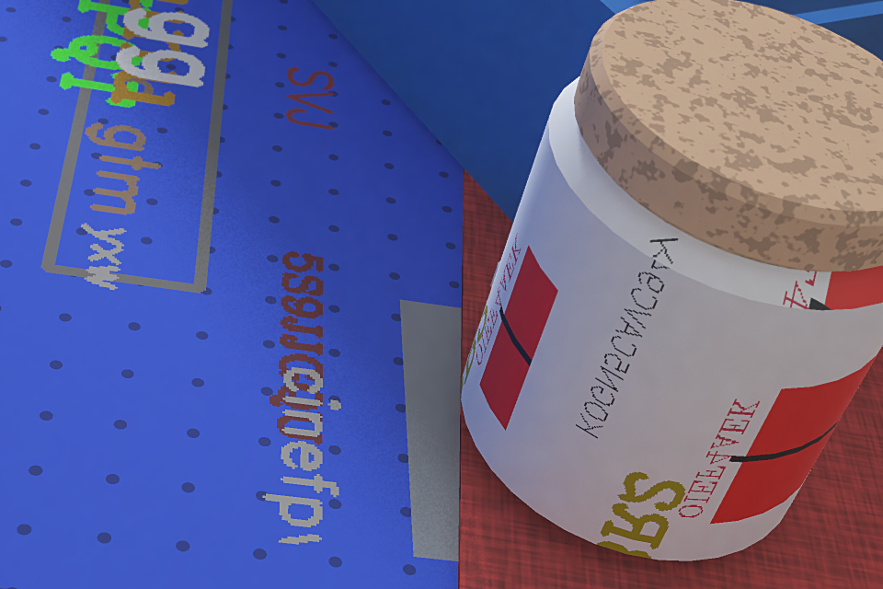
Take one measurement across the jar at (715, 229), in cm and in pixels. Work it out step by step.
Physical size ≈ 12.4 cm
Opposite edges: (608, 548), (789, 14)
Size in the image = √((789 − 608)² + (548 − 14)²) = 564 px
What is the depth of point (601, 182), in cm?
29.7
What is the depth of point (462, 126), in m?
0.44
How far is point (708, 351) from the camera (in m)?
0.29
